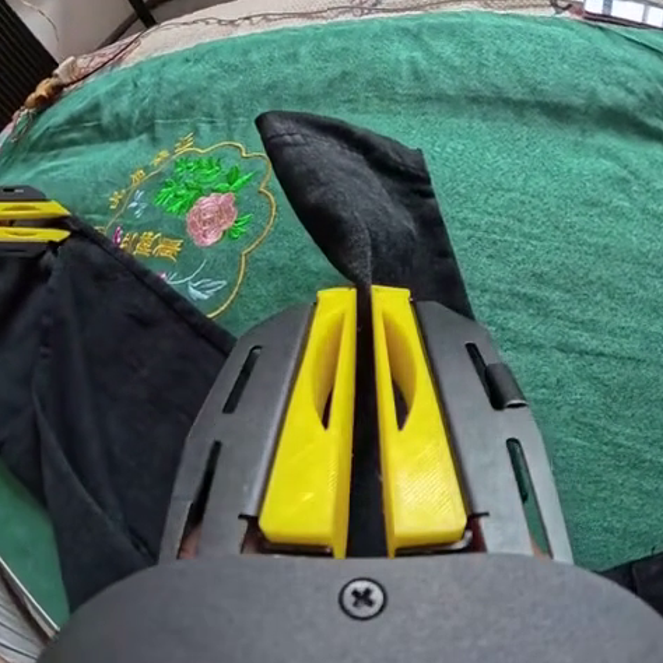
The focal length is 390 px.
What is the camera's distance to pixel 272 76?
0.412 m

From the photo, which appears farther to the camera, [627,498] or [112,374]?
[112,374]

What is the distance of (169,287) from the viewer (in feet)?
1.125

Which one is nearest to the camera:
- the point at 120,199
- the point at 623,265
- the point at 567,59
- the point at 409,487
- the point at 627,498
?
the point at 409,487

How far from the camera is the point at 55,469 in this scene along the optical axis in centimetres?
31.5

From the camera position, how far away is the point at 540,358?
219 millimetres

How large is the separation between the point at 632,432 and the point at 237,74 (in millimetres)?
554

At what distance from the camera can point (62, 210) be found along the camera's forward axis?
44.5cm

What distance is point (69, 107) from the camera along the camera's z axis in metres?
0.647

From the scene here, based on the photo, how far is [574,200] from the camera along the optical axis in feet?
0.800

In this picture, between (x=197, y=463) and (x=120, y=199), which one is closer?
(x=197, y=463)

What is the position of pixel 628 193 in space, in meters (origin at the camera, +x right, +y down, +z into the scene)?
(0.224, -0.102, 0.232)

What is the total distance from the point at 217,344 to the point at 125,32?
166.4 cm

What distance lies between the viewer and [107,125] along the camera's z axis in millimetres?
549

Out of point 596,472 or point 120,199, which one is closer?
point 596,472

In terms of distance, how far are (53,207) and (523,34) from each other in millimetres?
608

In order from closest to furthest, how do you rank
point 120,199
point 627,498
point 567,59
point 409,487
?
1. point 409,487
2. point 627,498
3. point 567,59
4. point 120,199

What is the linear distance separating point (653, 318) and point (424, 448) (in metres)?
0.230

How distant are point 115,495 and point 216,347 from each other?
0.509ft

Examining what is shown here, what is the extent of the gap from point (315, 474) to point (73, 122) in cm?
84.4

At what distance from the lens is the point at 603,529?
0.579 feet

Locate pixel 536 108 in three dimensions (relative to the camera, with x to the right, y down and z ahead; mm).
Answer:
(177, -195, 280)

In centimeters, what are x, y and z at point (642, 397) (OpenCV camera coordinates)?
(18.6, 4.4, 19.0)
